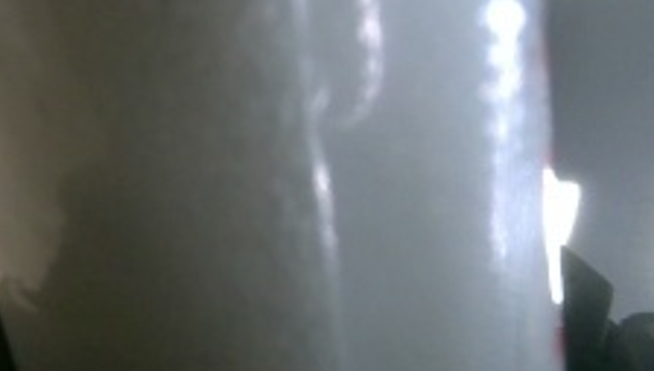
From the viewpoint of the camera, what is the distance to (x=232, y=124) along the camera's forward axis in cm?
5.4

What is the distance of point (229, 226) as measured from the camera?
2.22 inches

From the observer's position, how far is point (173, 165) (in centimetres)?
5.4

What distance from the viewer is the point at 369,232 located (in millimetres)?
61

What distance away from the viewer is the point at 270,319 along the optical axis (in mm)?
59

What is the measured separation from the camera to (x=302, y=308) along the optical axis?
0.060 metres

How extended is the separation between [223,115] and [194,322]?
0.78 inches

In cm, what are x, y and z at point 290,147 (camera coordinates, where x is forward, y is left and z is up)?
(5.6, 0.3, 0.3)

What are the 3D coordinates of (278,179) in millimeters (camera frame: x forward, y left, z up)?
(56, 4, 1)

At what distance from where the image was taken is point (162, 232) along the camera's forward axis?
5.6cm

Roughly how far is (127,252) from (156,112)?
1.4 cm

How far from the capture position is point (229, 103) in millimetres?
54

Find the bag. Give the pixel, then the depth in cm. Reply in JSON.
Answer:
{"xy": [278, 179], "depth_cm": 5.6}
